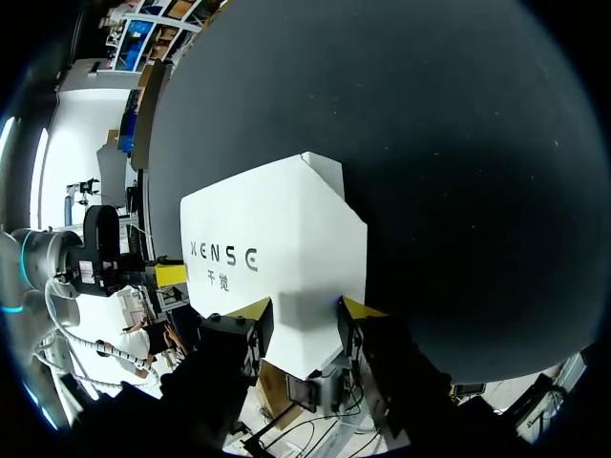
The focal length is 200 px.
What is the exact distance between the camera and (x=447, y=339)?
94mm

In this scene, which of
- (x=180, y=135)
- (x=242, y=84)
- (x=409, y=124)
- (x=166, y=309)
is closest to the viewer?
(x=409, y=124)

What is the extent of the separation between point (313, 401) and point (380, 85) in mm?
1185

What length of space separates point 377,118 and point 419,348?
0.158m

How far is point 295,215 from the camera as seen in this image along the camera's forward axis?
0.351ft

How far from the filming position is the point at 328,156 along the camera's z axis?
13.6 centimetres

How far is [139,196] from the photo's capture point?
37.49 inches

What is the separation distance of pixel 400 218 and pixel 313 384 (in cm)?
99.0

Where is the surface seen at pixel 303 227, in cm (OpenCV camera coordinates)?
(-0.3, -0.1, 10.6)

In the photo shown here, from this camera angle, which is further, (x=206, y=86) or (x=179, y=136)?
(x=179, y=136)

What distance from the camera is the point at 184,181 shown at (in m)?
0.296

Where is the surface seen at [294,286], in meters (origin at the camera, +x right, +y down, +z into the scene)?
(-0.007, 0.032, 0.109)

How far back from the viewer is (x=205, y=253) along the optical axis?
0.577 feet

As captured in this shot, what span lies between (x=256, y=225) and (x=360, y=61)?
0.476 ft

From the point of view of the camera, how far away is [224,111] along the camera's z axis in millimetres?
211

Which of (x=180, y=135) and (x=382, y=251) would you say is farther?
(x=180, y=135)

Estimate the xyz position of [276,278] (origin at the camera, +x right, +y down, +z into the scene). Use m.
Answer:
(-0.019, 0.029, 0.117)

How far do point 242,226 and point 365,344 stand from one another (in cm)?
10.7

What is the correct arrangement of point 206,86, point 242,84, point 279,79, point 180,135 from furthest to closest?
point 180,135, point 206,86, point 242,84, point 279,79

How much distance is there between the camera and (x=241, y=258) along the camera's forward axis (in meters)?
0.138

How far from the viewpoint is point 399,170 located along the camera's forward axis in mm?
108

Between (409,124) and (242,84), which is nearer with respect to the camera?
(409,124)
